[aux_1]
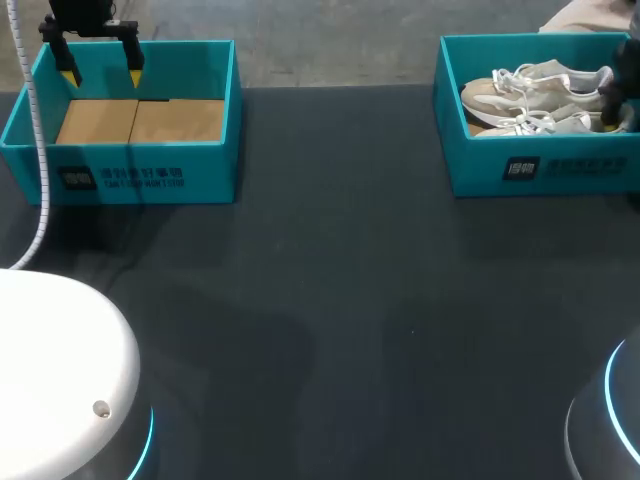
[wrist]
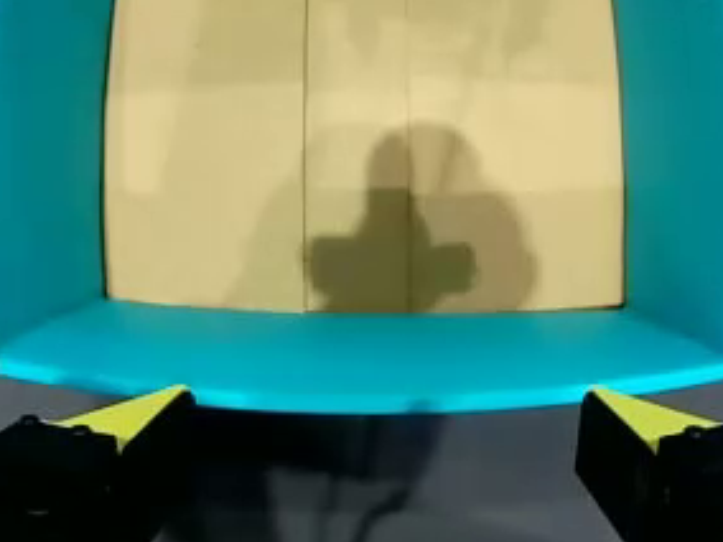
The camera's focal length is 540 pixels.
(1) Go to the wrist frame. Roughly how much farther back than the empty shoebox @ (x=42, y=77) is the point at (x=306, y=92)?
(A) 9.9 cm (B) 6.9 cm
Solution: (B)
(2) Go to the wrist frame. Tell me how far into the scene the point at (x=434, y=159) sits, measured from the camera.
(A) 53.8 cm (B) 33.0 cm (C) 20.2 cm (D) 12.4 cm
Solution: (B)
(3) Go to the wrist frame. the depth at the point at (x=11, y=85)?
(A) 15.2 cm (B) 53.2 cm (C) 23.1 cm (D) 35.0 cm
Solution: (C)
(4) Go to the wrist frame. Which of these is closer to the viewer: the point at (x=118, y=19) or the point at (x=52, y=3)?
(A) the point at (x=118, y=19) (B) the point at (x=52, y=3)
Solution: (B)
